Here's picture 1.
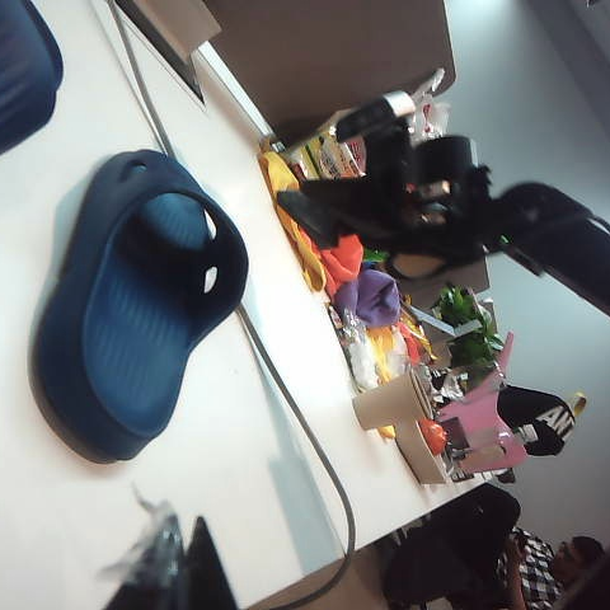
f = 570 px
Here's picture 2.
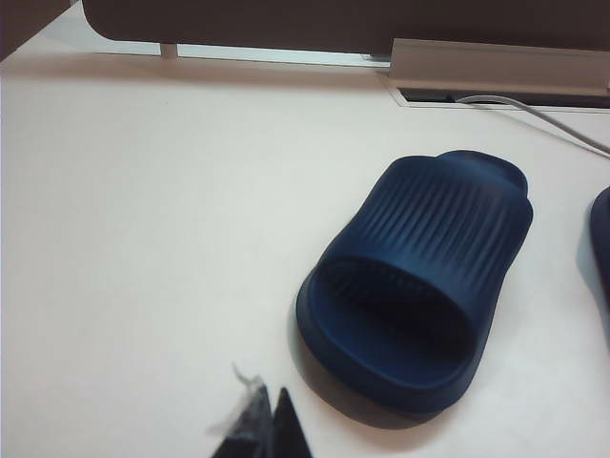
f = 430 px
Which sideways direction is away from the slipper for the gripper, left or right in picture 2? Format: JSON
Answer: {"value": "left"}
